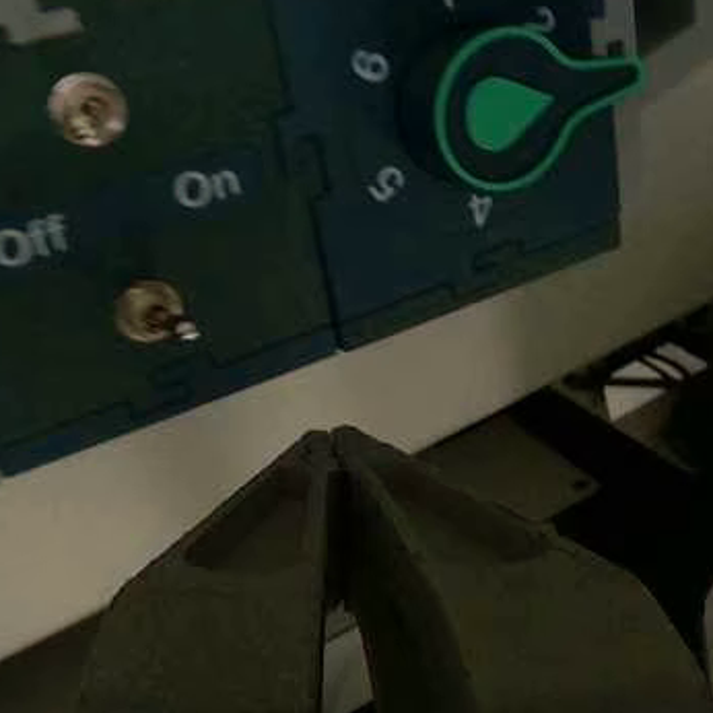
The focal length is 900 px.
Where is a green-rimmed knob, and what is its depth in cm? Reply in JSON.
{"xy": [505, 97], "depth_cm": 22.7}
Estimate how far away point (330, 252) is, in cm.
24.7
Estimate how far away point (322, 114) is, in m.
0.23
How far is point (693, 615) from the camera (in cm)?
33.0
